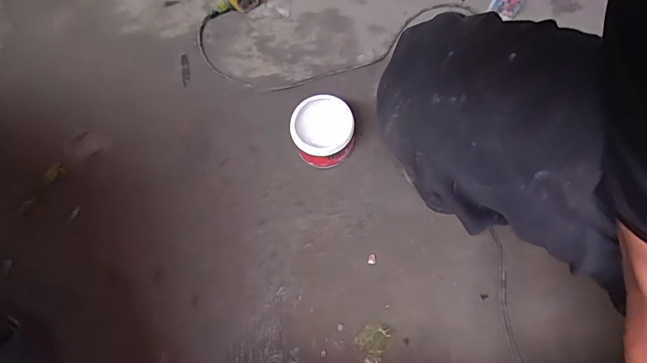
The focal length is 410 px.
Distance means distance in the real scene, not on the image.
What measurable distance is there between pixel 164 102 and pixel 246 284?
16.92 inches

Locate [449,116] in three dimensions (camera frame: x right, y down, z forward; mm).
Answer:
(81, -42, 263)

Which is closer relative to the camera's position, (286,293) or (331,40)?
(286,293)

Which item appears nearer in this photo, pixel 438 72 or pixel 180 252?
pixel 438 72

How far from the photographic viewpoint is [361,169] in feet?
2.45

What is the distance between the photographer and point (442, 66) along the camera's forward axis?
27.0 cm

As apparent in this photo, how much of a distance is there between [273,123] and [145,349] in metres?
0.44

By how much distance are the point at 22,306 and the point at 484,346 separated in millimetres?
711

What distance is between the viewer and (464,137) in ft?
0.87

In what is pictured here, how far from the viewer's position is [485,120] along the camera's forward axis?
10.29 inches

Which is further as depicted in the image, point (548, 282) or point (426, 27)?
point (548, 282)

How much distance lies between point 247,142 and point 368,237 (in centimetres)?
29.4

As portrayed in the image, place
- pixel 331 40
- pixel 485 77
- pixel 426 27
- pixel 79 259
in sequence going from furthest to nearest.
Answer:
pixel 331 40
pixel 79 259
pixel 426 27
pixel 485 77

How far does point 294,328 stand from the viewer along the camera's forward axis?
2.181 ft

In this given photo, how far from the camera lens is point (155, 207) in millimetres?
763

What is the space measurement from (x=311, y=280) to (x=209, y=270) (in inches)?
7.10

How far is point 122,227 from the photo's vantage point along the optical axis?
0.74 m

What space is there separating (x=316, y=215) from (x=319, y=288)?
125 mm

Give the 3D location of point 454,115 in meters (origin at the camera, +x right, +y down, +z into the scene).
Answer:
(0.084, -0.042, 0.263)

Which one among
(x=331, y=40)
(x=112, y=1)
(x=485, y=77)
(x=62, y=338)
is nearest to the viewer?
(x=485, y=77)

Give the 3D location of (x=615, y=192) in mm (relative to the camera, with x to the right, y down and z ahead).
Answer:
(209, 8, 294)

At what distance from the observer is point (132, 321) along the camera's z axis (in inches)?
25.95

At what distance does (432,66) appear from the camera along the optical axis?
0.27 m
